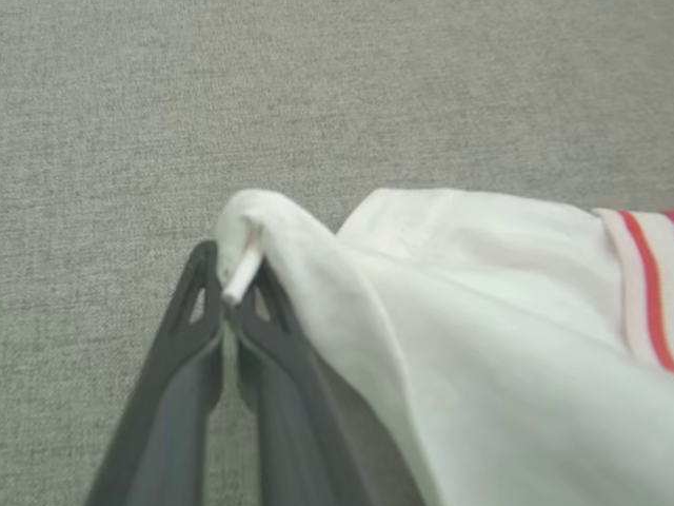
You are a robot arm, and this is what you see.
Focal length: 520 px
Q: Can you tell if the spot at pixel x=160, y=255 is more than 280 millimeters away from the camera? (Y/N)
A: N
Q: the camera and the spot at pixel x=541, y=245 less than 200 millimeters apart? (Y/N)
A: Y
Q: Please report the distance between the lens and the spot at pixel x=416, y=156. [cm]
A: 17.1 centimeters
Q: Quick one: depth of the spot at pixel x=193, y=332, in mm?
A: 77 millimeters
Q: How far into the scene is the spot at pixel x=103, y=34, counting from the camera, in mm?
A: 181 millimeters
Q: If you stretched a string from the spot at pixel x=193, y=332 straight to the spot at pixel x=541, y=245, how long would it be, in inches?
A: 3.9 inches
